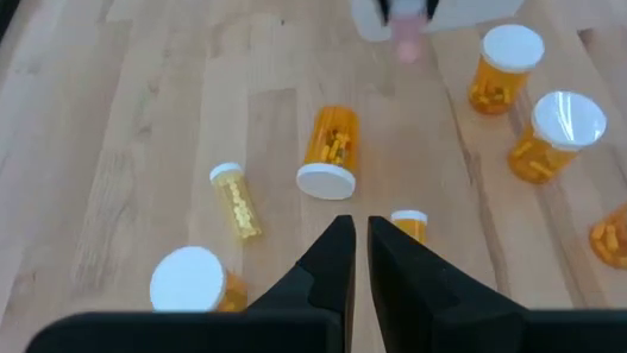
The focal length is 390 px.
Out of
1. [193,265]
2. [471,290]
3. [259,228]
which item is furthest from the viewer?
[259,228]

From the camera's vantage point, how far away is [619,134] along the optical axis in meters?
0.311

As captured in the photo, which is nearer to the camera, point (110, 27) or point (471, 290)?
point (471, 290)

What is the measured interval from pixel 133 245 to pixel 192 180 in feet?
0.229

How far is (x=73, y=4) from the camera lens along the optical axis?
1.544 feet

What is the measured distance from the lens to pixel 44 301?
1.003 ft

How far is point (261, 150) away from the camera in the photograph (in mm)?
345

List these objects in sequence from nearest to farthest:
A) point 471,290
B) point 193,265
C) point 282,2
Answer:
point 471,290 → point 193,265 → point 282,2

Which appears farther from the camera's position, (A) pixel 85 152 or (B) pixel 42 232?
(A) pixel 85 152

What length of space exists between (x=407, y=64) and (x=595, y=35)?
0.613 feet

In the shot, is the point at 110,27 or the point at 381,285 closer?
the point at 381,285

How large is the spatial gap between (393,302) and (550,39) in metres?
0.392

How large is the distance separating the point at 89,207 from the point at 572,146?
1.242ft

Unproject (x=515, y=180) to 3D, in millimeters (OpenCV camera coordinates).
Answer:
(163, 3, 304)

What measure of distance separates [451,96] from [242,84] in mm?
201

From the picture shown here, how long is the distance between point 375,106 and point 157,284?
23.1 centimetres

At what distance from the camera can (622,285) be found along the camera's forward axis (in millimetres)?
260

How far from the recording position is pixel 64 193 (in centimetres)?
34.9

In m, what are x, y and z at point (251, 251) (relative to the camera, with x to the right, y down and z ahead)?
(-0.048, 0.058, 0.304)

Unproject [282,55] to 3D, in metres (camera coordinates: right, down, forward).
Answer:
(-0.031, -0.125, 0.394)

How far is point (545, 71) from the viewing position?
34.7 centimetres

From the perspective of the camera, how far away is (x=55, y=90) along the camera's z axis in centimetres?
40.8

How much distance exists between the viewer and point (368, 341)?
265mm
